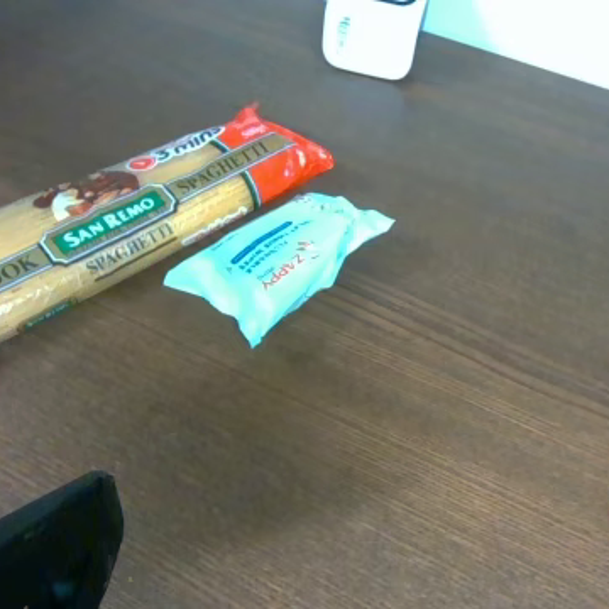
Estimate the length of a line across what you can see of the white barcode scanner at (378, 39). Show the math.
Real size ~ 9.1 cm
Endpoints: (323, 39), (416, 39)
Size in pixels = 416 - 323 = 93 px
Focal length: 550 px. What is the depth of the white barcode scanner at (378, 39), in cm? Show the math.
Distance = focal length * real size / size in pixels = 550 * 9.1 / 93 = 53.8 cm
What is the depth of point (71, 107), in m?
0.458
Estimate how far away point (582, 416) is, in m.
0.325
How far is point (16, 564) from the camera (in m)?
0.069
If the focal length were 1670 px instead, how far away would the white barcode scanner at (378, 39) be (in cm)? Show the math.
Distance = focal length * real size / size in pixels = 1670 * 9.1 / 93 = 163.4 cm
